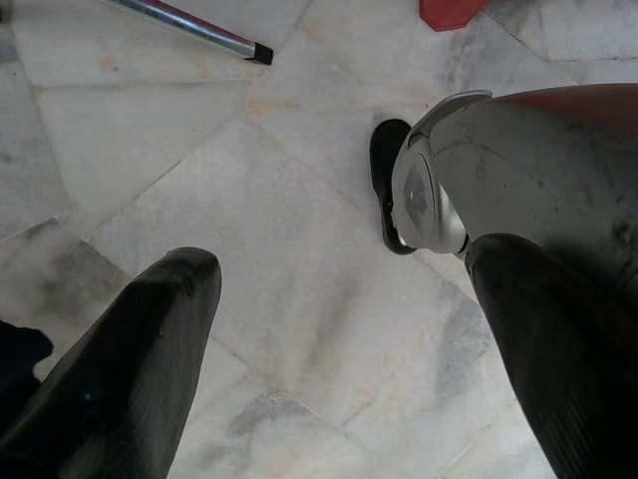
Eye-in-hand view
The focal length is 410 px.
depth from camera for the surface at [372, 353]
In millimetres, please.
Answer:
632
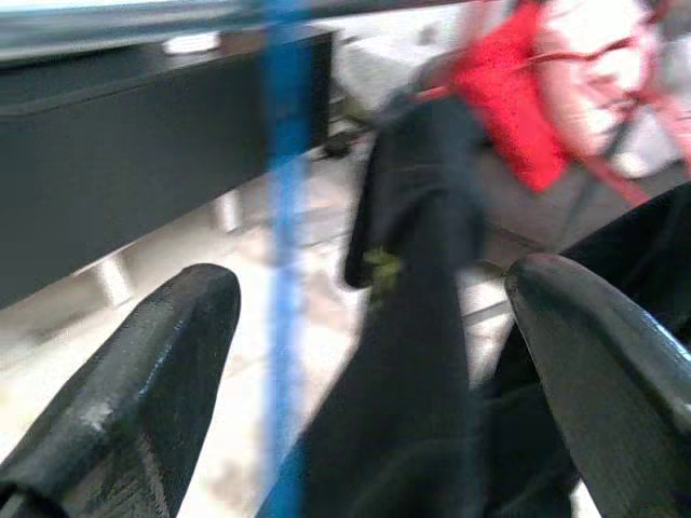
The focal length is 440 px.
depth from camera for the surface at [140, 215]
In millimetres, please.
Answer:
908
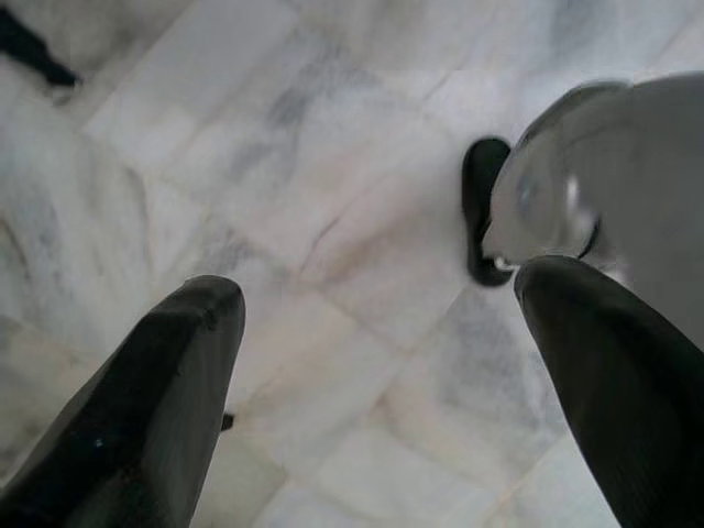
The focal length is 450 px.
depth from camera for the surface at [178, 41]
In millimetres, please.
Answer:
564
